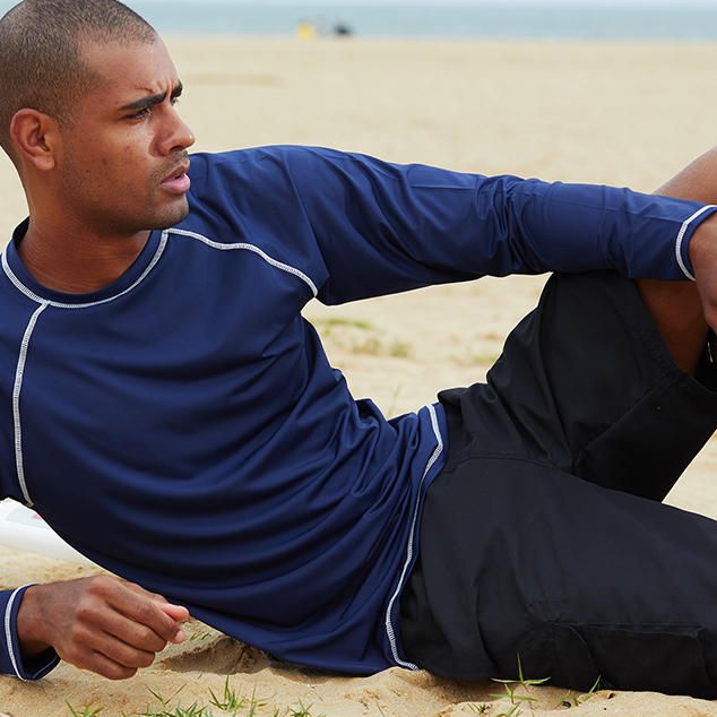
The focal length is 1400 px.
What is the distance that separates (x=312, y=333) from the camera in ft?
9.00

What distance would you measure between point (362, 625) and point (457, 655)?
0.21 meters

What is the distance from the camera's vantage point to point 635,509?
103 inches

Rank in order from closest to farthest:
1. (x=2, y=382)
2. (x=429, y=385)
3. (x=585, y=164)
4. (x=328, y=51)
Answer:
(x=2, y=382), (x=429, y=385), (x=585, y=164), (x=328, y=51)

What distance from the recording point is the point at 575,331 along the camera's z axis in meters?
2.69

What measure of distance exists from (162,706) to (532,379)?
932 millimetres

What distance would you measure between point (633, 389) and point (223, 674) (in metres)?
0.98

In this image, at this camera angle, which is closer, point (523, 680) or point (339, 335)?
point (523, 680)

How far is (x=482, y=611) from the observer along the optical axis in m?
2.56

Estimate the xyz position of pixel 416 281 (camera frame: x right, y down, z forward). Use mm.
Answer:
(114, -152, 2752)

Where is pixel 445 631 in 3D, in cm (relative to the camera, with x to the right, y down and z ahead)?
(16, 50, 257)

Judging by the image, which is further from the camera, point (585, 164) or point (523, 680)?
point (585, 164)

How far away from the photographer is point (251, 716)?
2.40 metres

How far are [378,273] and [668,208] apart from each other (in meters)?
0.56

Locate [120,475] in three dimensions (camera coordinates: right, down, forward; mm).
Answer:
(-424, 208, 2491)

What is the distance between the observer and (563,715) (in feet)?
7.98

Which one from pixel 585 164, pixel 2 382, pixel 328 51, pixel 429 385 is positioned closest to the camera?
pixel 2 382

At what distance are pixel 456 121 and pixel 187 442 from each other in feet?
43.2

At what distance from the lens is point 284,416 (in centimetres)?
262

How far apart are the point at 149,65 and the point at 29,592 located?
3.15ft

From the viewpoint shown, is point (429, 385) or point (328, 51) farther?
point (328, 51)

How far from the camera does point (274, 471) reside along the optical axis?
260cm

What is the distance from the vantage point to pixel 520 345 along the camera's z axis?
2.78 m
